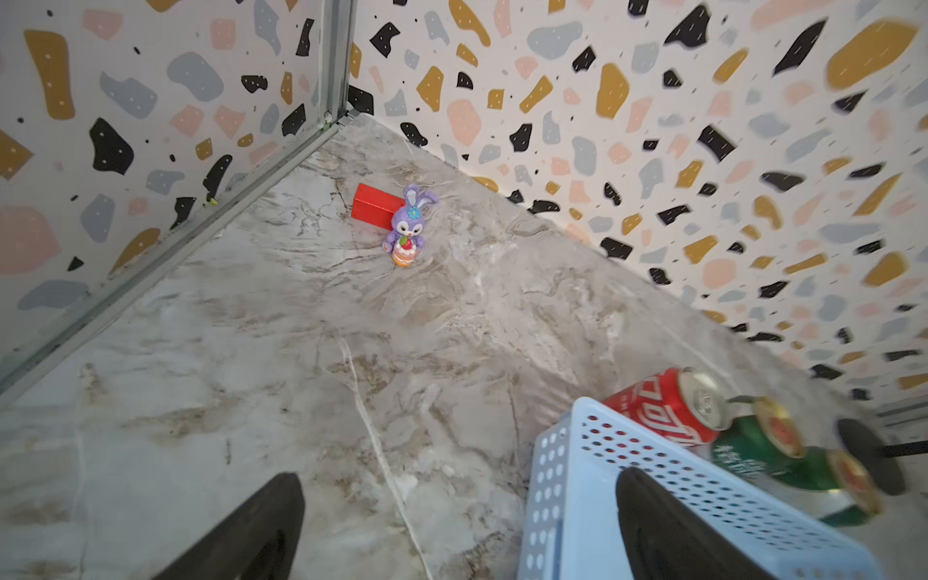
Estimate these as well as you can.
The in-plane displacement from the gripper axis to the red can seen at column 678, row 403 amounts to 18.3 cm to the right and 10.4 cm down.
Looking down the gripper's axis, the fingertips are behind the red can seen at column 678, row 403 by 14.3 cm.
